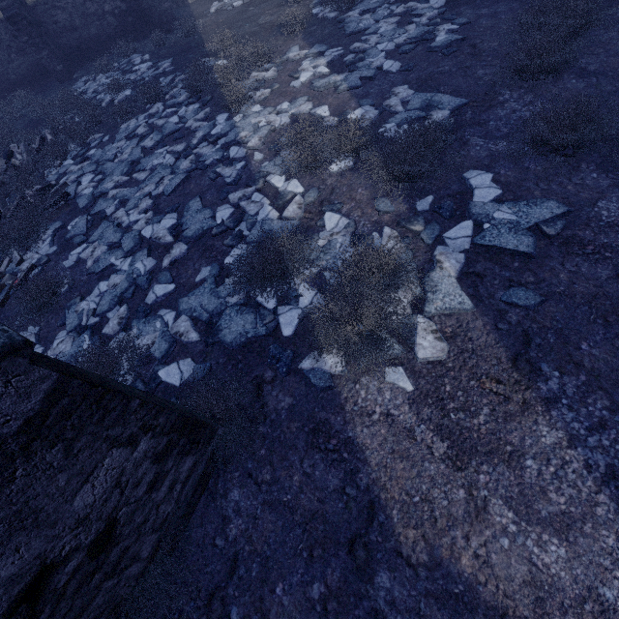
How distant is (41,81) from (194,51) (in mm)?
9089

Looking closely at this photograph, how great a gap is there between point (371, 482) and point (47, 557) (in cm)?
224

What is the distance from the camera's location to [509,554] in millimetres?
2225

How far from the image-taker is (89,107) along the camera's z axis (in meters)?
9.55

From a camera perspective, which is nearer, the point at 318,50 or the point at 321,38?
the point at 318,50

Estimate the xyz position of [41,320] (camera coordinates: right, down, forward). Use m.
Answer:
(-4.22, 0.17, 4.87)

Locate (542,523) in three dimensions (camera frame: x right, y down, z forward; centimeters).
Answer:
(170, 157, 226)

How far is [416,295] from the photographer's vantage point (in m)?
3.21

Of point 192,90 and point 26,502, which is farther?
point 192,90

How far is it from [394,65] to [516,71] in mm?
2319

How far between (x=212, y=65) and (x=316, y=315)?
9434 mm

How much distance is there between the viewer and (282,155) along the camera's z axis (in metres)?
5.32

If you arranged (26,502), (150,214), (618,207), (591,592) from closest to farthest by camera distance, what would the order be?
(26,502), (591,592), (618,207), (150,214)

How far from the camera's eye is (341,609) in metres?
2.31

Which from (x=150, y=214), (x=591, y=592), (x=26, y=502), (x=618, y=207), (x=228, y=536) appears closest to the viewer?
(x=26, y=502)

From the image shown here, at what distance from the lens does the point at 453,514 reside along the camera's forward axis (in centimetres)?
243

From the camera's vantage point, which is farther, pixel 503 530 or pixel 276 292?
pixel 276 292

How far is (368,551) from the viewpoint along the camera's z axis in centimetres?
245

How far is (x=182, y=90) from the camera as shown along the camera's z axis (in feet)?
28.7

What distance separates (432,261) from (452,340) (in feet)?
3.42

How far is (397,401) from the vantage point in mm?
2969

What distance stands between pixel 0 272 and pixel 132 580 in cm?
651

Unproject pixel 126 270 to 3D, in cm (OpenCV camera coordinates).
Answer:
(-300, -64, 507)
